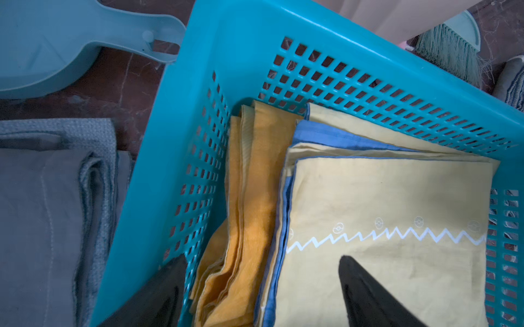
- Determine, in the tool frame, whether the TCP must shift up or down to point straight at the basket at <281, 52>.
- You'd move up.
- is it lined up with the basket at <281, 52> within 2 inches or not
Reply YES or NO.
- NO
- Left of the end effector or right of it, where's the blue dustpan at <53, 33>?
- Hmm, left.
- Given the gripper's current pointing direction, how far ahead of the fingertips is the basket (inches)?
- 3 inches forward.
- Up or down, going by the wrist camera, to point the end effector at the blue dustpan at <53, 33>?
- The gripper should go up.
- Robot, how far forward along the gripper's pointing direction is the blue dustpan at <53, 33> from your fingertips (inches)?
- The blue dustpan at <53, 33>: 5 inches.
